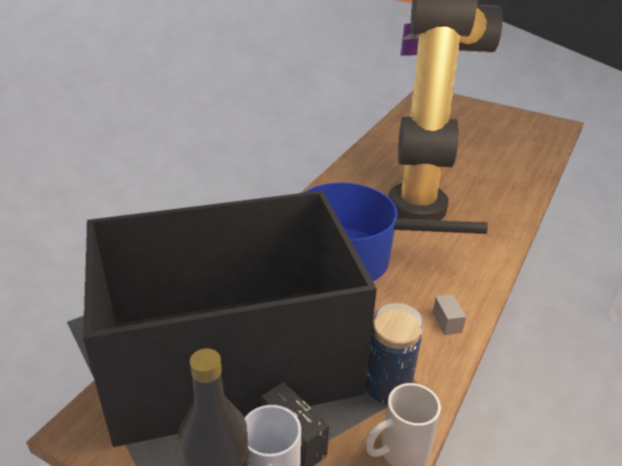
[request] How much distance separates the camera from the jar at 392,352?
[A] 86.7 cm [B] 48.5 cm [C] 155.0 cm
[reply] A
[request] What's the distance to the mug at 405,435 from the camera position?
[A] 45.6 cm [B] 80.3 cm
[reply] B
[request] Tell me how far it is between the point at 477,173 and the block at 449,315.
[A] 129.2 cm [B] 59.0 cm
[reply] B
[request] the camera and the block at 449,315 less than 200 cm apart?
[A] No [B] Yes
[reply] B
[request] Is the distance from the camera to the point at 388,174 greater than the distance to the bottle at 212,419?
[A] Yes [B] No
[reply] A
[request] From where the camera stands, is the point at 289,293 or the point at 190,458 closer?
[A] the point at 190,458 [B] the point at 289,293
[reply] A
